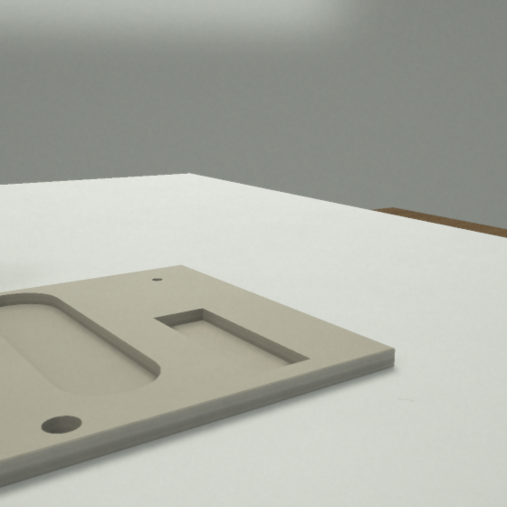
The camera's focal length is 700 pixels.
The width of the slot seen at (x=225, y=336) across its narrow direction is 3 cm.
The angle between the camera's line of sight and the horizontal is 13°.
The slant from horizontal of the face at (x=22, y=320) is 0°.
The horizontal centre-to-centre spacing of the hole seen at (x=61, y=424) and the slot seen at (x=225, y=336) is 10 cm.
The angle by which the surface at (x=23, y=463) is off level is 90°.
